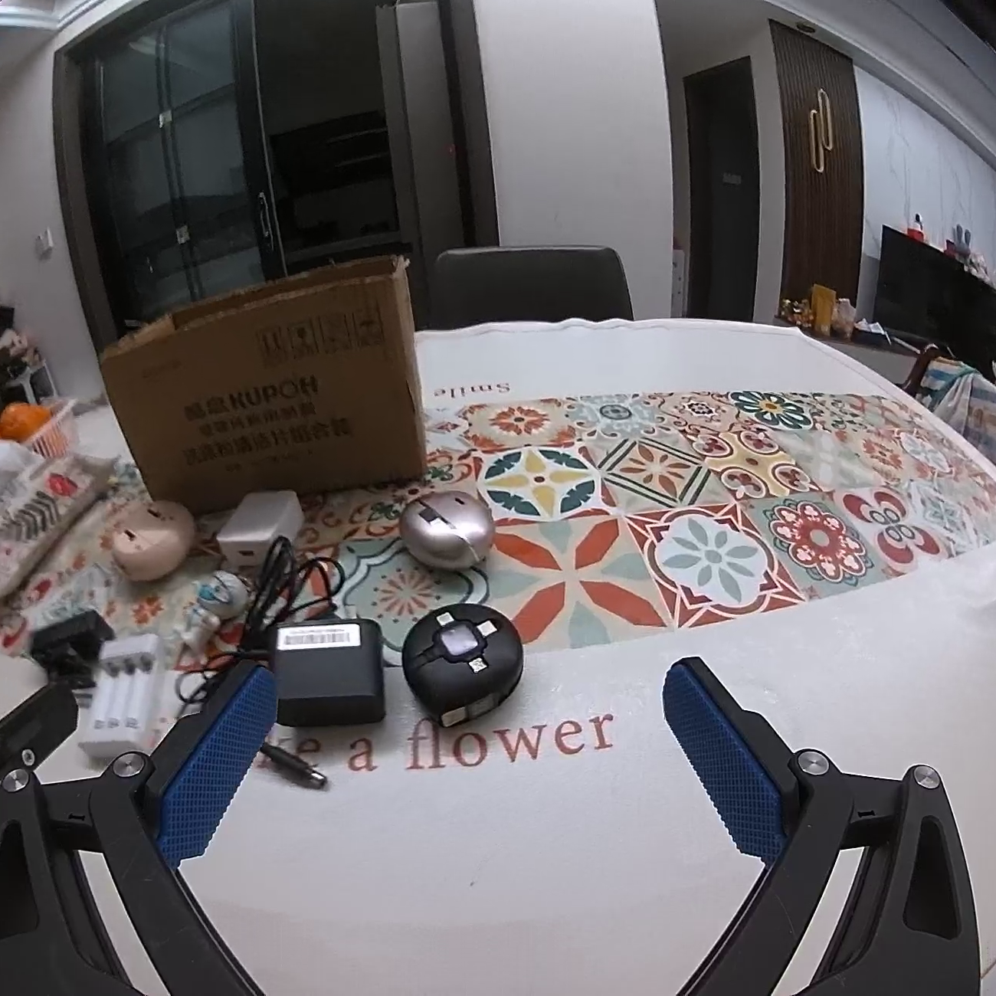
Which would a tape measure from the camera show a bigger reading for, the chair near column 529, row 283 or the white battery charger near column 119, row 692? Answer in JSON.
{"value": "the chair"}

Measuring how far the white battery charger near column 119, row 692 is from the chair near column 529, row 283, with the tape's end hooked on the chair near column 529, row 283, which way does the tape run across the photo: right or left? Answer in JSON.
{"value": "left"}

